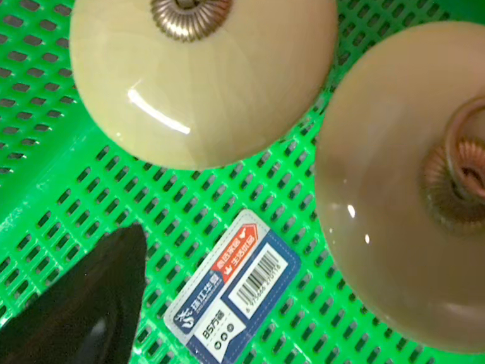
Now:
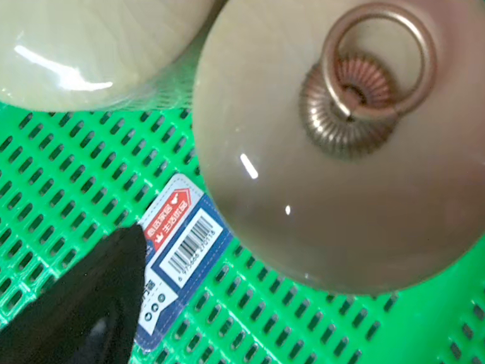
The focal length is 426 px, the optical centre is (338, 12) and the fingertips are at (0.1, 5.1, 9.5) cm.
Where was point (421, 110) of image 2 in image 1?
out of view
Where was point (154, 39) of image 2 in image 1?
[279, 110]
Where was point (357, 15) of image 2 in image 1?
[476, 105]
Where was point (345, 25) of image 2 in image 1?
[465, 113]
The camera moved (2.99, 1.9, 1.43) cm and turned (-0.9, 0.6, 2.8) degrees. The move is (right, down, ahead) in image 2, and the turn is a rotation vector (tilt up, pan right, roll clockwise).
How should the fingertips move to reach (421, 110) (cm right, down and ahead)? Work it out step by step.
Same point in image 1: out of view, so can't triangulate
Estimated depth ≈ 9.9 cm
Right of the camera ≈ 1.9 cm
Down from the camera ≈ 2.1 cm
From the fingertips = (right, down, depth) - fingertips = (1.9, 2.1, 9.9) - (0.1, 5.1, 9.5) = (1.8, -3.0, 0.4) cm
Between the fingers? no
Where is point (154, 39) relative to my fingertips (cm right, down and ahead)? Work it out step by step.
Same point in image 1: (279, 110)
Lens distortion: small
With the camera's turn undone = (279, 110) rotated by (0.9, -0.6, -2.8) degrees = (279, 106)
Disparity in x = 279 - 154 = 125 px
Pixels from centre = 279 - 338 = -59 px
Depth = (focal length × move right - pixels from centre × move ahead) / disparity = (426 × 2.99 - (-59) × 1.43) / 125 = (1273.74 - (-84.37)) / 125 = 1358.11 / 125 = 10.9 cm
Right of the camera = (x - centre x) × depth / focal length = (154 - 338) × 10.9 / 426 = -4.7 cm
Down from the camera = (y - centre y) × depth / focal length = (39 - 12) × 10.9 / 426 = 0.7 cm
From the fingertips = (right, down, depth) - fingertips = (-4.7, 0.7, 10.9) - (0.1, 5.1, 9.5) = (-4.8, -4.4, 1.4) cm
Between the fingers? no
